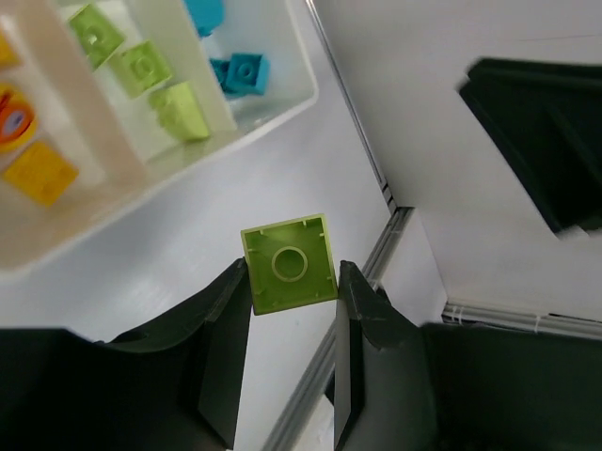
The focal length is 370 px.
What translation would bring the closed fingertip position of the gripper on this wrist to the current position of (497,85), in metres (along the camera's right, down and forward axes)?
(0.090, -0.079, 0.008)

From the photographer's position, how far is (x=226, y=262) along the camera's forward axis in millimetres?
378

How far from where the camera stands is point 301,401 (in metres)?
0.471

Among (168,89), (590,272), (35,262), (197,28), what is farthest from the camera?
(590,272)

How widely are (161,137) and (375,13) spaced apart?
0.358 meters

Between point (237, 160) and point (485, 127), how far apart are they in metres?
0.268

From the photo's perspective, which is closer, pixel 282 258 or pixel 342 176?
pixel 282 258

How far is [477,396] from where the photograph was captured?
30 millimetres

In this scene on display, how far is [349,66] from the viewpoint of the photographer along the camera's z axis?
0.568 m

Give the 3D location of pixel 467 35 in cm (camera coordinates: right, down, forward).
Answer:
(21.0, -24.5, 46.2)

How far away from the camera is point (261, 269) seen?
0.134 m

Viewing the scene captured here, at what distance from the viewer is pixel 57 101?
0.837 ft

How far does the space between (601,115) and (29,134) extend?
305 millimetres

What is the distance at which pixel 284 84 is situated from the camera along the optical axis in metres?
0.349

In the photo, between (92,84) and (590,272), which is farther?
(590,272)

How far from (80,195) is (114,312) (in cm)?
9.5

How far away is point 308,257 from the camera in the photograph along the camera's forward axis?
135 millimetres

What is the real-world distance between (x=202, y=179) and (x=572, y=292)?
26.70 inches

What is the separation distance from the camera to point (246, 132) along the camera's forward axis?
283 millimetres

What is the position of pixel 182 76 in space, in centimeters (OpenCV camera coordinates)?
(-9.7, -12.5, 30.0)

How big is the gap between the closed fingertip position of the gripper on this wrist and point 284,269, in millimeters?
15

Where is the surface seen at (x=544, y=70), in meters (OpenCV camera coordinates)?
(0.099, -0.065, 0.149)

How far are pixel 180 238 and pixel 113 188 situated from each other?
74 mm

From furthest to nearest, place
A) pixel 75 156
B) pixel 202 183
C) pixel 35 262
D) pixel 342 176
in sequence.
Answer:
pixel 342 176 > pixel 202 183 > pixel 75 156 > pixel 35 262

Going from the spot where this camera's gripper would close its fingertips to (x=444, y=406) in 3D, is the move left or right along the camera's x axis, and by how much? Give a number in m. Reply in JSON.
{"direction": "right", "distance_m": 0.018}

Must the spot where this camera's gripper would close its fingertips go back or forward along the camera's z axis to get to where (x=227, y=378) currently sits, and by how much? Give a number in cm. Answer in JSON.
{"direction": "back", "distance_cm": 4.7}

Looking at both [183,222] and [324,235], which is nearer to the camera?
[324,235]
